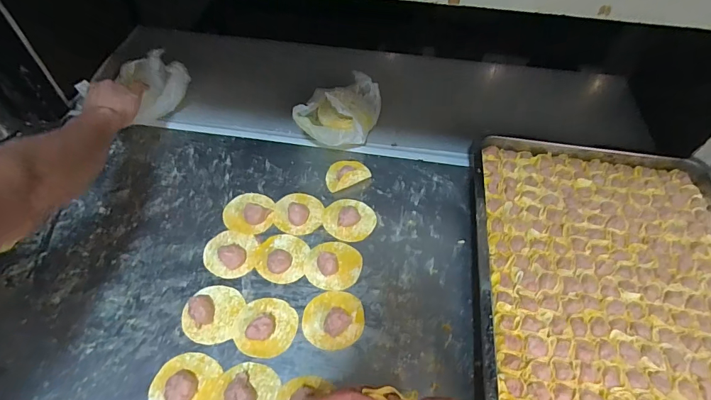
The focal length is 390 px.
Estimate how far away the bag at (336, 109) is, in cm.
71.2
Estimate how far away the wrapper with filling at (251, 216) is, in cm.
63.2
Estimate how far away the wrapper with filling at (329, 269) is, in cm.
57.7
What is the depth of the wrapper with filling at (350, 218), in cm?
62.9
